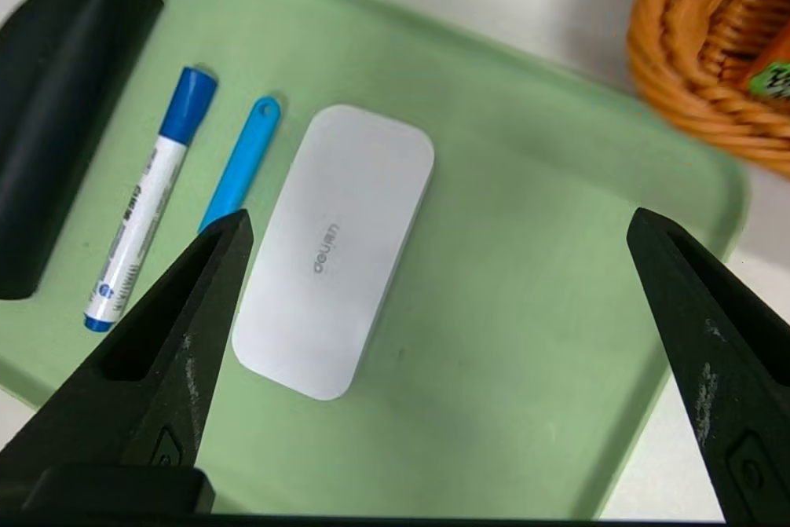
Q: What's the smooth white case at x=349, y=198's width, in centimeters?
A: Approx. 6.0 centimeters
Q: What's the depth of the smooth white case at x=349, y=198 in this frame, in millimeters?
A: Approx. 226 millimeters
